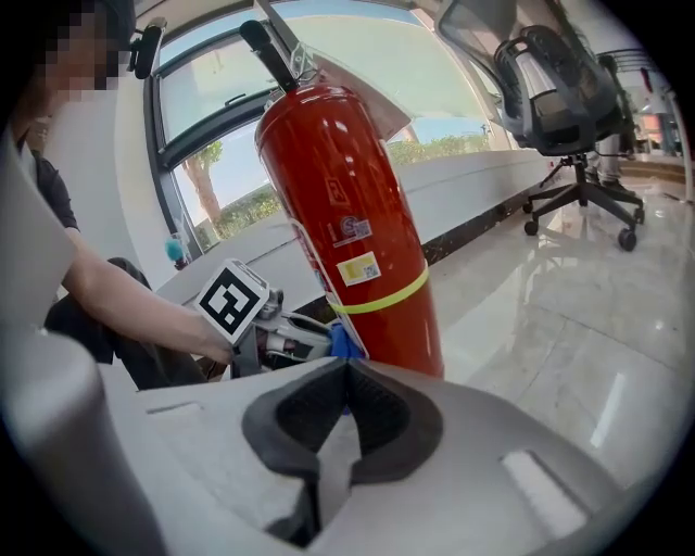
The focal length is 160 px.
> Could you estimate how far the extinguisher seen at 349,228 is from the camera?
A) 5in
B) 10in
A)
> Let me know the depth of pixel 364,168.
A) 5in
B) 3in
A)
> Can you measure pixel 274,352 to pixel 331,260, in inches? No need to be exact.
5in
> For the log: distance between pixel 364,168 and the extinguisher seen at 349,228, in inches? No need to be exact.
2in
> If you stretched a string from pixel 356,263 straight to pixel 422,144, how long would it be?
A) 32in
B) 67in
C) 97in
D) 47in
D)
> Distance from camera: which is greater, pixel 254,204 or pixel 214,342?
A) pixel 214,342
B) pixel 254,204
B)
